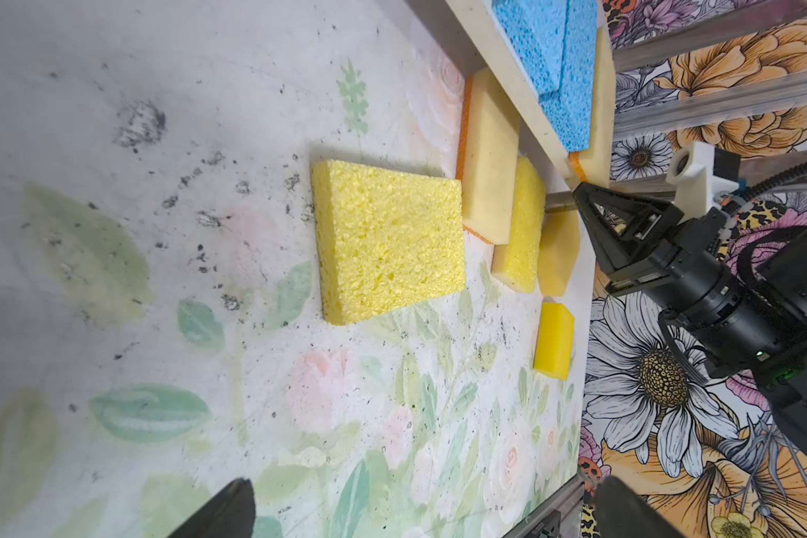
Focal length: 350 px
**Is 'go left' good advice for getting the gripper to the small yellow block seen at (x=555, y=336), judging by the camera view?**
No

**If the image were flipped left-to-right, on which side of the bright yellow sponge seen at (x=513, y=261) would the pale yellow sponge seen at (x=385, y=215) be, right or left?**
Right

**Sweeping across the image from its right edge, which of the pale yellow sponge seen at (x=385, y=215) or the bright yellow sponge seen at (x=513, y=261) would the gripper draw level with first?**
The bright yellow sponge

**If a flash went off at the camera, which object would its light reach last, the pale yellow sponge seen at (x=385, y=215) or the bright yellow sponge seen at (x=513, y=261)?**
The bright yellow sponge

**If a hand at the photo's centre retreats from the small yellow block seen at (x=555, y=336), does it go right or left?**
Left

